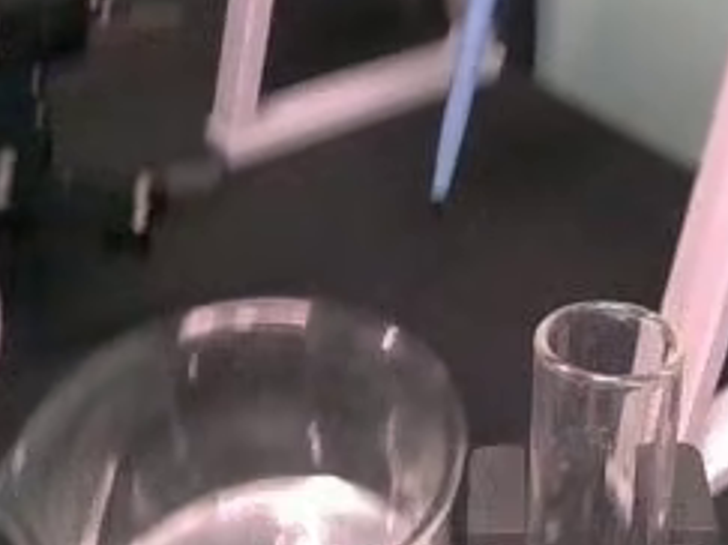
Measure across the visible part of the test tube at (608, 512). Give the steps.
True size ≈ 1.7 cm
Edge pixels: (528, 510), (665, 515)
Apparent size = √((665 - 528)² + (515 - 510)²) = 137 px
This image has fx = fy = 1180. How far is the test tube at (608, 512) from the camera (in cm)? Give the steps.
Depth = focal length · true size / apparent size = 1180 · 1.7 / 137 = 14.6 cm
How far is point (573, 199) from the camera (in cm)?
55.1
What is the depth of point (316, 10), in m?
0.702
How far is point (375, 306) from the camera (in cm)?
48.1
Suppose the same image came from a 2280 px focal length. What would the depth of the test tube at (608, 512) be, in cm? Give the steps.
Depth = focal length · true size / apparent size = 2280 · 1.7 / 137 = 28.3 cm
